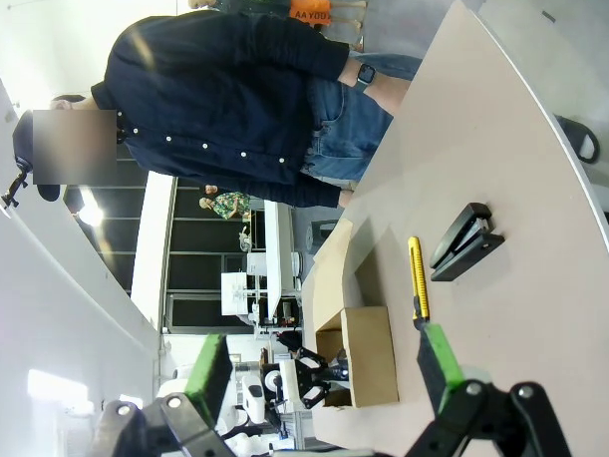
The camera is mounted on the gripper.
The camera is separated from the point at (x=209, y=147) by 0.80 m.
The distance from the camera to the point at (x=99, y=20) is 2.68 m.
The range from the camera to the point at (x=513, y=43) is 1.23 m.
